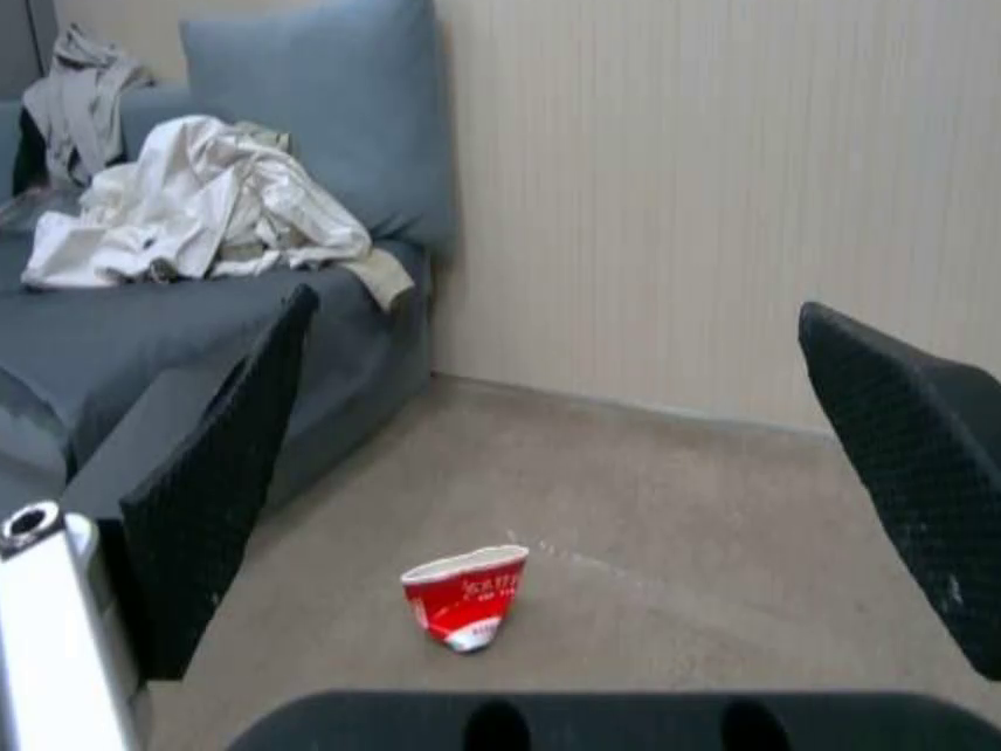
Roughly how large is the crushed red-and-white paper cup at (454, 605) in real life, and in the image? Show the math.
Actual span ≈ 13.1 cm
Edge pixels: (415, 615), (518, 589)
Apparent span = sqrt((518 - 415)^2 + (615 - 589)^2) = 106 px
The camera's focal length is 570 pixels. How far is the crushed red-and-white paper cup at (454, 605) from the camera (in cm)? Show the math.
Depth = focal length * actual span / apparent span = 570 * 13.1 / 106 = 70.4 cm
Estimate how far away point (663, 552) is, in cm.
82.0
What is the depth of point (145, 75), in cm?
152.5
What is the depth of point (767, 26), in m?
0.95
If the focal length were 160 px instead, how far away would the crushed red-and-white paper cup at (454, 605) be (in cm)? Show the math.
Depth = focal length * actual span / apparent span = 160 * 13.1 / 106 = 19.8 cm
